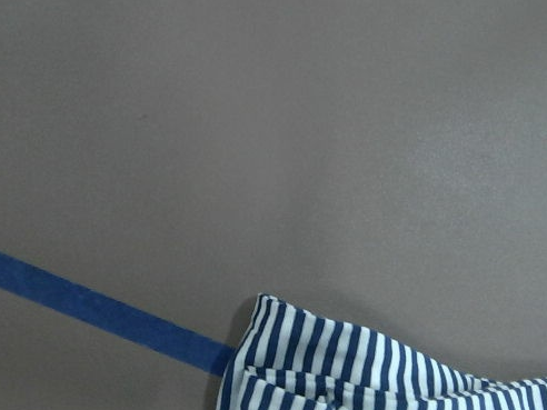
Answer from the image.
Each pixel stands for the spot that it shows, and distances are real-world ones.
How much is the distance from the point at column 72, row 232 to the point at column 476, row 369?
roughly 154 millimeters
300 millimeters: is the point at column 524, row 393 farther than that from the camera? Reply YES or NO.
NO
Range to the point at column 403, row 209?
roughly 200 millimeters
